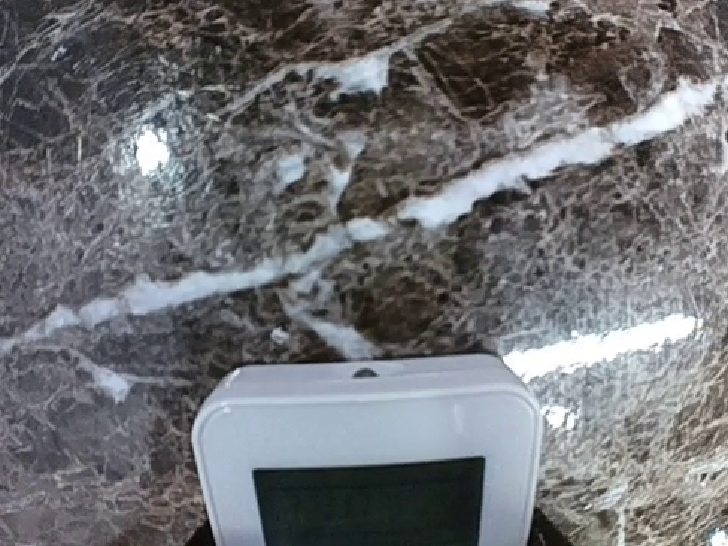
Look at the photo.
Along the camera's viewing axis, the spot at pixel (649, 17) is 8 centimetres out.
Along the camera's viewing axis, the spot at pixel (369, 257) is 8 centimetres out.
Along the camera's viewing axis, the spot at pixel (509, 115) is 8 centimetres out.
Along the camera's viewing axis, the spot at pixel (14, 297) is 8 centimetres out.
Along the camera's viewing axis, the spot at pixel (45, 51) is 7 centimetres out.
Along the camera's viewing axis, the spot at pixel (39, 363) is 9 centimetres out.
Seen from the camera, the spot at pixel (24, 273) lies at a depth of 8 centimetres.
